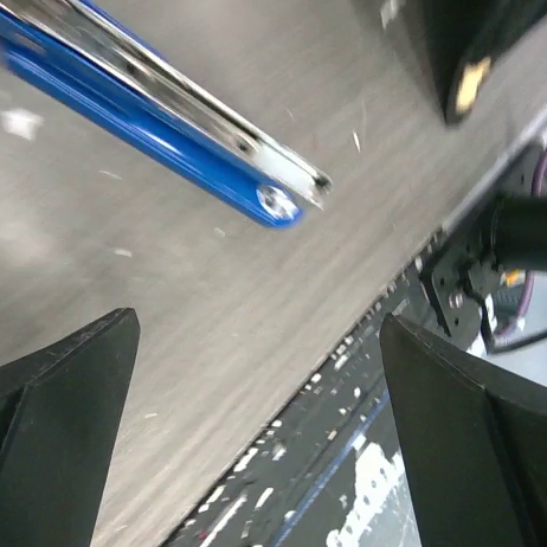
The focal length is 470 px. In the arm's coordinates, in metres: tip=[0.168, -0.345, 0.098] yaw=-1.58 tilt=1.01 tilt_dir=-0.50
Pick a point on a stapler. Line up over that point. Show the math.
Stapler: at (63, 45)
Spot straight below the gripper: (153, 297)
Gap right in the picture ≈ -0.048 m
Gap up in the picture ≈ 0.090 m
Picture right, in the arm's axes = (cos(yaw), sin(yaw)) = (cos(-1.58), sin(-1.58)) = (-0.009, -1.000)
Picture up, in the arm's axes = (-sin(yaw), cos(yaw)) = (1.000, -0.009)
Move = gap right · picture right + gap up · picture up = -0.048 · (-0.009, -1.000) + 0.090 · (1.000, -0.009) = (0.090, 0.047) m
Target = tip + move = (0.168, -0.345) + (0.090, 0.047) = (0.258, -0.298) m
Length of the move = √(0.090² + 0.047²) = 0.102 m
Already lined up (within 0.02 m)? 0.102 ≥ 0.02, so no
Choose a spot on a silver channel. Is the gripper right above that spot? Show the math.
Silver channel: at (39, 4)
Spot straight below the gripper: (153, 297)
Gap right in the picture ≈ -0.055 m
Gap up in the picture ≈ 0.101 m
Picture right, in the arm's axes = (cos(yaw), sin(yaw)) = (cos(-1.58), sin(-1.58)) = (-0.009, -1.000)
Picture up, in the arm's axes = (-sin(yaw), cos(yaw)) = (1.000, -0.009)
Move = gap right · picture right + gap up · picture up = -0.055 · (-0.009, -1.000) + 0.101 · (1.000, -0.009) = (0.101, 0.054) m
Target = tip + move = (0.168, -0.345) + (0.101, 0.054) = (0.269, -0.291) m
Length of the move = √(0.101² + 0.054²) = 0.115 m
Lined up (within 0.02 m)? 0.115 ≥ 0.02, so no
